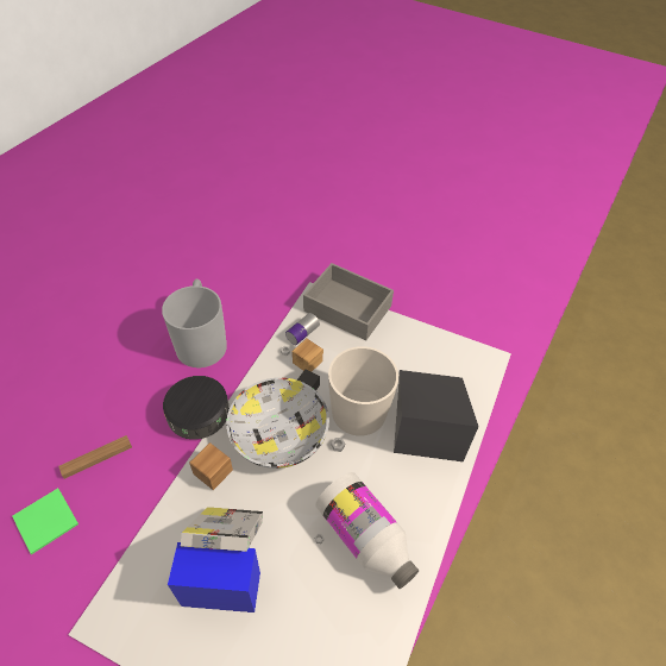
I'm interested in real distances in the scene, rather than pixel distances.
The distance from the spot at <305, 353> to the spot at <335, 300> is 0.142 metres.
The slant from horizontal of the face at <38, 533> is 0°.
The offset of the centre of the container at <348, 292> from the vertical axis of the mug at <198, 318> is 0.237 metres.
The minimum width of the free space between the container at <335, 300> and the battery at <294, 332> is 0.014 metres.
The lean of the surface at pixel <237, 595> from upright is 1°.
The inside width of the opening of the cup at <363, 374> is 0.083 metres.
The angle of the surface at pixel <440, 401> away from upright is 56°.
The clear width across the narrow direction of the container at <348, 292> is 0.078 metres.
